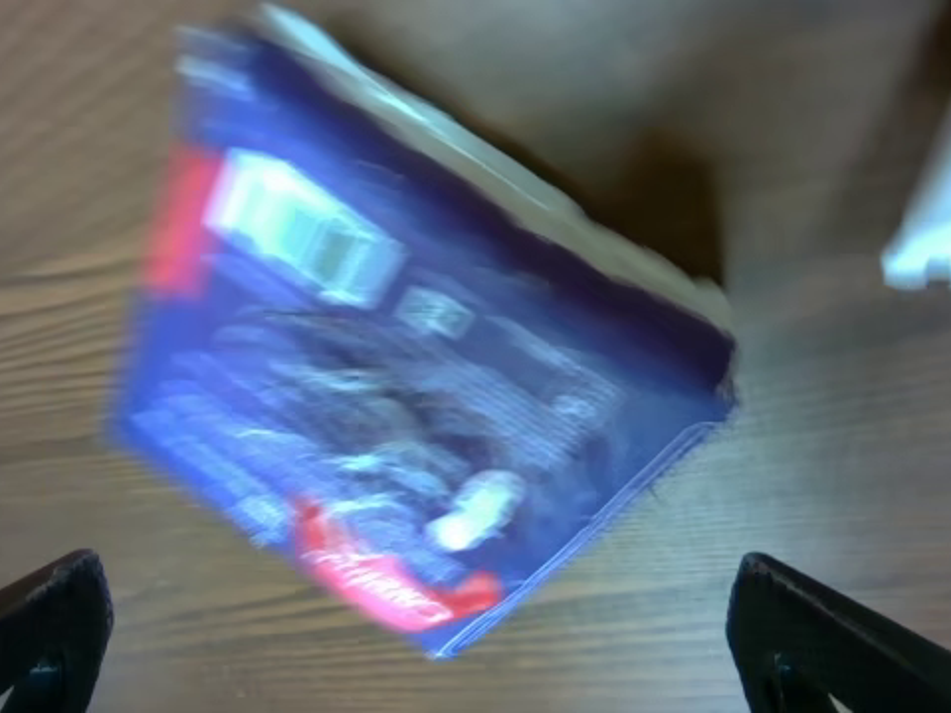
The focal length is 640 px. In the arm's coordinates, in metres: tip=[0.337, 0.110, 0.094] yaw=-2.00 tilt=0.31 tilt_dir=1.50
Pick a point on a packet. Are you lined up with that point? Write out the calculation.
Packet: pixel (428, 369)
Where the gripper would land: (483, 408)
Gap right in the picture ≈ -0.012 m
Gap up in the picture ≈ 0.008 m
Picture right, in the arm's axes = (cos(yaw), sin(yaw)) = (cos(-2.00), sin(-2.00)) = (-0.416, -0.909)
Picture up, in the arm's axes = (-sin(yaw), cos(yaw)) = (0.909, -0.416)
Move = gap right · picture right + gap up · picture up = -0.012 · (-0.416, -0.909) + 0.008 · (0.909, -0.416) = (0.012, 0.008) m
Target = tip + move = (0.337, 0.110) + (0.012, 0.008) = (0.349, 0.118) m
Distance to move = √(0.012² + 0.008²) = 0.014 m
Lined up (within 0.02 m)? 0.014 < 0.02, so yes
